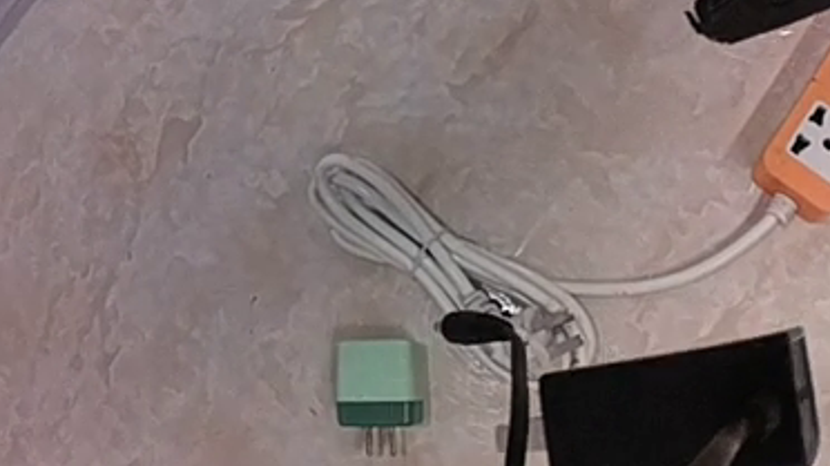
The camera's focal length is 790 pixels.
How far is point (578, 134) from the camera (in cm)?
42.7
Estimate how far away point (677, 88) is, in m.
0.424
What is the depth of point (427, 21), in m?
0.465
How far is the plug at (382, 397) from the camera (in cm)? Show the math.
Real size ~ 4.4 cm
Endpoints: (338, 397), (425, 397)
Size in the image = 425 - 338 = 87 px
Distance from the camera = focal length * real size / size in the image = 790 * 4.4 / 87 = 40.0 cm
